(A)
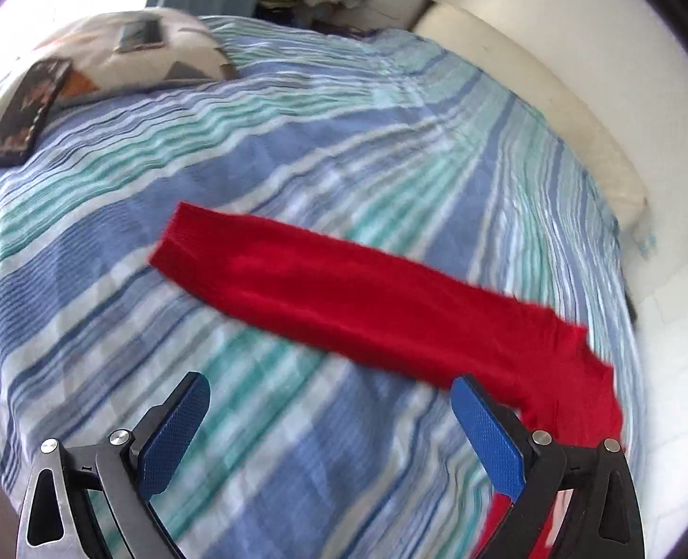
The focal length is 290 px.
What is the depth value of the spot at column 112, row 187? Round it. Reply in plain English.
16 cm or so.
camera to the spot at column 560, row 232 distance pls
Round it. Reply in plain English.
I'd estimate 67 cm.
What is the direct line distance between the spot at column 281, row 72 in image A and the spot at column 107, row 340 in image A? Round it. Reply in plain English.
Just about 46 cm.
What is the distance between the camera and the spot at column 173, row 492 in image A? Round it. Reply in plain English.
Somewhere near 9 cm.
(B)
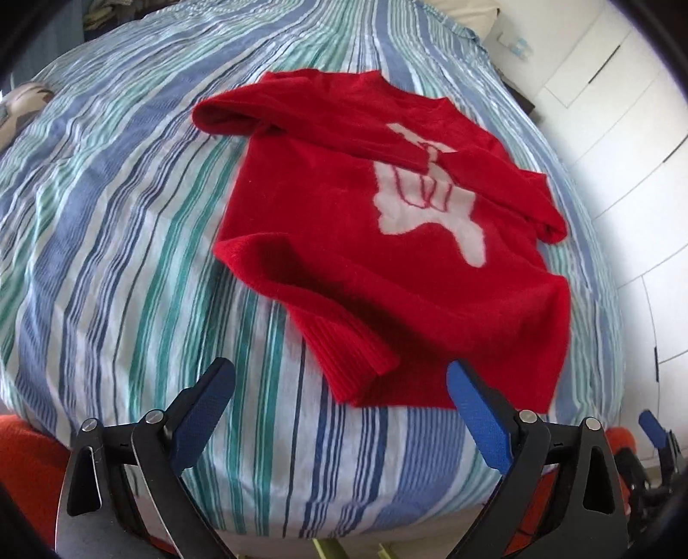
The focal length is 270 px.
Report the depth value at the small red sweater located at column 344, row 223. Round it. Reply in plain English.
19 cm from the camera.
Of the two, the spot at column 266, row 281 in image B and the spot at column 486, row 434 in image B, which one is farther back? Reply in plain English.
That would be the spot at column 266, row 281 in image B.
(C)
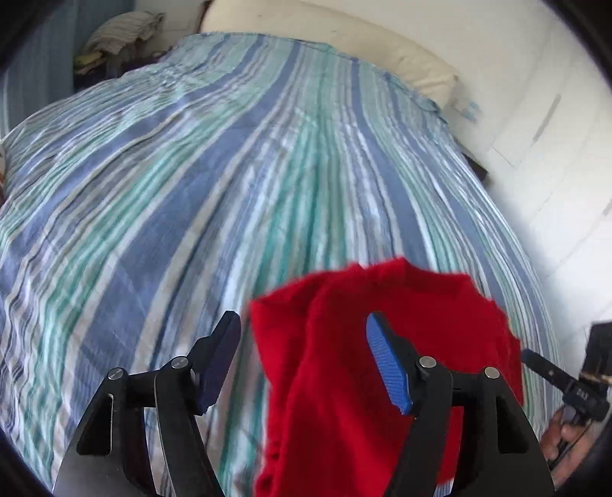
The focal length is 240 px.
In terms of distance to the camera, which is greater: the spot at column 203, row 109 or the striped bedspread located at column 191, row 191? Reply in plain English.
The spot at column 203, row 109, by depth.
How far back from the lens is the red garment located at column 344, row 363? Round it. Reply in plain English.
The red garment located at column 344, row 363 sits about 17 cm away.
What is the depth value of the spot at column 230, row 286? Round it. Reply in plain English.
Around 20 cm.
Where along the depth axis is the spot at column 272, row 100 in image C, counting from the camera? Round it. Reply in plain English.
It's roughly 58 cm from the lens.
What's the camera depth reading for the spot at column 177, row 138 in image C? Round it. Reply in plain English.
The camera is 33 cm from the spot at column 177, row 138 in image C.
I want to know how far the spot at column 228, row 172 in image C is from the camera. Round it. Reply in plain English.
Maybe 30 cm.
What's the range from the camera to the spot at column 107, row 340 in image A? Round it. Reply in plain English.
I'd estimate 11 cm.
